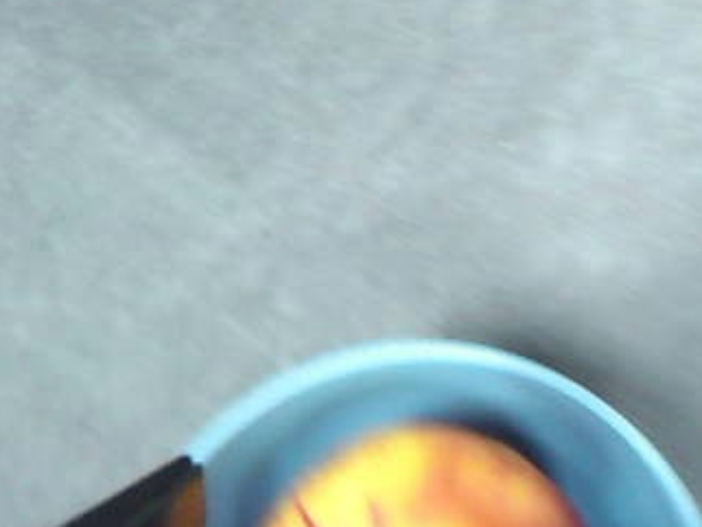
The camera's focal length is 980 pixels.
closer to camera: the point at (99, 412) or the point at (578, 519)?
the point at (578, 519)
the depth at the point at (272, 246)?
0.271 m
Camera distance of the point at (550, 329)?
0.255 m
Please report the distance between the lens and the point at (47, 25).
0.297 m
What's the range from the camera to the point at (381, 182)?
0.272 m
The point at (160, 405) is less than 0.42 m from camera, true? Answer yes or no.
yes
